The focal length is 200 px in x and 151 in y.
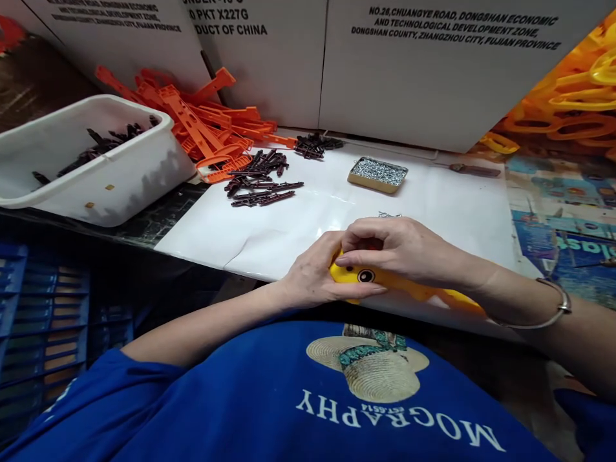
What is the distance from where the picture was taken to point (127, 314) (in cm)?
53.5

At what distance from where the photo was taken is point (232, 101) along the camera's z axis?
408mm

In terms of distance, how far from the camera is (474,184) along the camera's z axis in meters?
0.382

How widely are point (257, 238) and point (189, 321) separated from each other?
164 mm

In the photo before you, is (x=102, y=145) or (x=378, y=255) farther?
(x=102, y=145)

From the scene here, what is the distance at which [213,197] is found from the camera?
1.165ft

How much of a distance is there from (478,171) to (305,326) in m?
0.459

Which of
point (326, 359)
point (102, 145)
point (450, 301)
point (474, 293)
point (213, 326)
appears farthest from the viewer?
point (102, 145)

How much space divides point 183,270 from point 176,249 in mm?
387

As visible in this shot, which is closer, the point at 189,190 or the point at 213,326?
the point at 213,326

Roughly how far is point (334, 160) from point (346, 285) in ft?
1.054

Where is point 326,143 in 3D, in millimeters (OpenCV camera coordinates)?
(36, -235, 414)

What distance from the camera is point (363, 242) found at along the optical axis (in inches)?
8.62

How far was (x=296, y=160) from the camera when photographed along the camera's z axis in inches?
15.78

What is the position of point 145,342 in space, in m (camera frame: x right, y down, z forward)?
(-0.191, 0.173, 0.234)

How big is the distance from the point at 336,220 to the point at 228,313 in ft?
0.746

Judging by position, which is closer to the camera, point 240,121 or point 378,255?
point 378,255

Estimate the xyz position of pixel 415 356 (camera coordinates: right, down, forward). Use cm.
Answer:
(10.9, 16.8, 21.1)

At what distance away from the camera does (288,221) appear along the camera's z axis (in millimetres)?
332

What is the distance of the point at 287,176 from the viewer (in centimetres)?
37.9

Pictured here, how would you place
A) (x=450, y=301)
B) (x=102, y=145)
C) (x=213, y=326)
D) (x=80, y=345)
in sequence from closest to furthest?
(x=213, y=326), (x=450, y=301), (x=102, y=145), (x=80, y=345)

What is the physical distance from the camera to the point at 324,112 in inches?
16.06

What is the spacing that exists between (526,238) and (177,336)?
524mm
